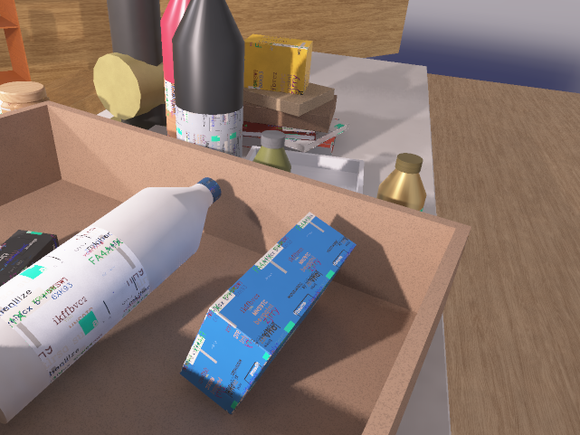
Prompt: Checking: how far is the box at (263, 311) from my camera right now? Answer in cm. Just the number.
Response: 37.2

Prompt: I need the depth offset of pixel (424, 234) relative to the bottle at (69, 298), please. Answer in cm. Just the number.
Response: 10.7

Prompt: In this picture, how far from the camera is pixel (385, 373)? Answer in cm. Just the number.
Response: 45.9

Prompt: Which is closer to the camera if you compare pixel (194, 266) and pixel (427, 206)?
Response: pixel (194, 266)

